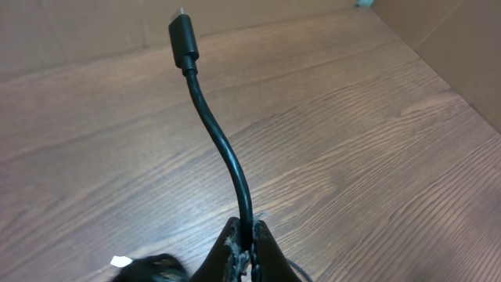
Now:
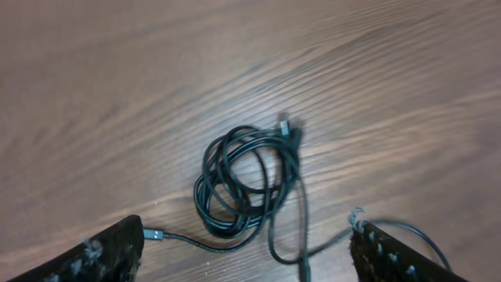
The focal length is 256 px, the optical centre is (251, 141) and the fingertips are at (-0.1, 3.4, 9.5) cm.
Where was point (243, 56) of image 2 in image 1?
[167, 146]
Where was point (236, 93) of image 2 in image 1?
[164, 173]
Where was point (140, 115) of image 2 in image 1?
[86, 199]
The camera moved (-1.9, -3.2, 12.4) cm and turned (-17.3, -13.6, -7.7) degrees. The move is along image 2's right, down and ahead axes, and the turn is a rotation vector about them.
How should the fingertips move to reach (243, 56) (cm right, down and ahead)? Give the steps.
Same point in image 1: (167, 146)
Lens distortion: small
With the camera's turn undone = (167, 146) rotated by (17.3, 13.6, 7.7) degrees = (234, 61)
Shift in x = 234 − 243 = -9 px, too small to triangulate
Depth ≈ 31.8 cm
Right of the camera = (x − centre x) × depth / focal length = (243 − 251) × 31.8 / 256 = -1.0 cm
Down from the camera = (y − centre y) × depth / focal length = (56 − 141) × 31.8 / 256 = -10.6 cm
From the fingertips = (right, down, depth) − fingertips = (-1.0, -10.6, 31.8) − (-0.1, 3.4, 9.5) = (-0.9, -14.0, 22.3) cm
Would the fingertips close on that exact spot? no
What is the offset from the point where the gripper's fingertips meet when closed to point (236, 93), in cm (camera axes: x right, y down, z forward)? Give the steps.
Same point in image 1: (164, 173)
Lens distortion: small
With the camera's turn undone = (164, 173) rotated by (17.3, 13.6, 7.7) degrees = (229, 88)
Shift in x = 229 − 236 = -7 px, too small to triangulate
Depth ≈ 30.9 cm
Right of the camera = (x − centre x) × depth / focal length = (236 − 251) × 30.9 / 256 = -1.8 cm
Down from the camera = (y − centre y) × depth / focal length = (93 − 141) × 30.9 / 256 = -5.8 cm
From the fingertips = (right, down, depth) − fingertips = (-1.8, -5.8, 30.9) − (-0.1, 3.4, 9.5) = (-1.7, -9.2, 21.4) cm
Would the fingertips close on that exact spot? no
